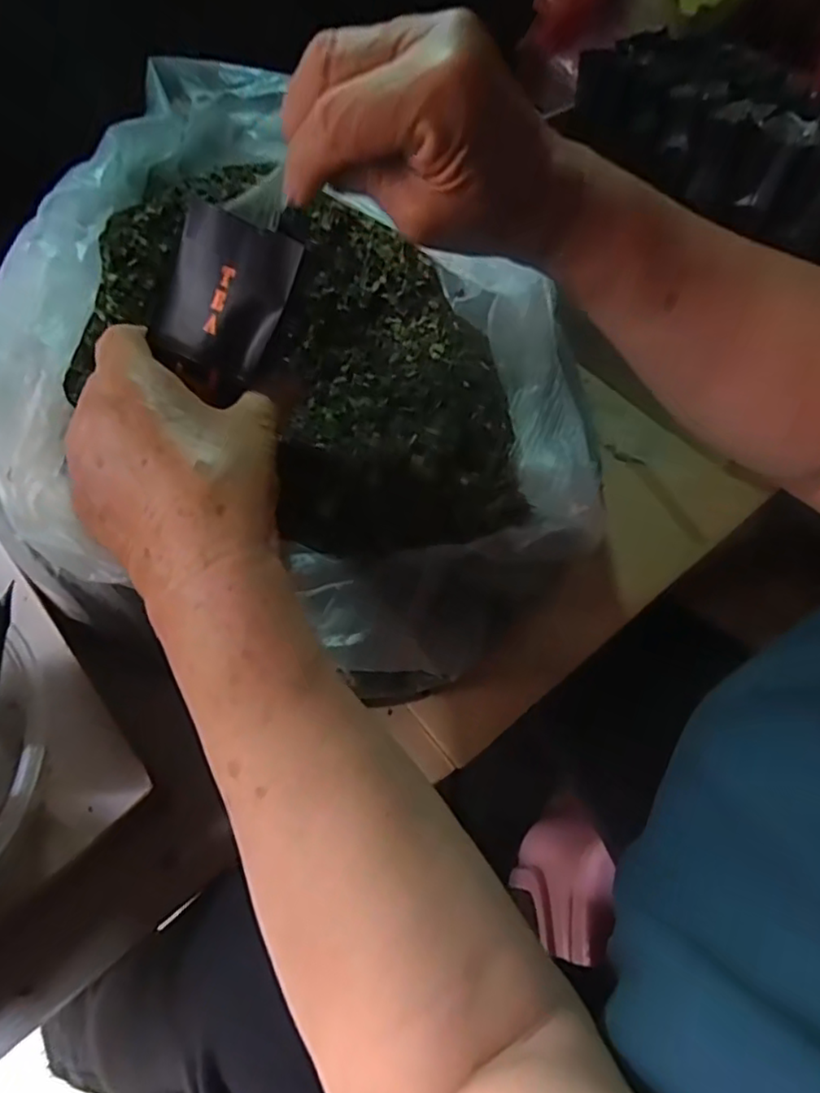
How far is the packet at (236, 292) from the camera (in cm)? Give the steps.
Edge pixels: (277, 230), (210, 405)
True size: about 8.1 cm
Size in pixels = sqrt((277 - 210)^2 + (405 - 230)^2) = 187 px
Focal length: about 630 px
Depth = focal length * true size / size in pixels = 630 * 8.1 / 187 = 27.3 cm
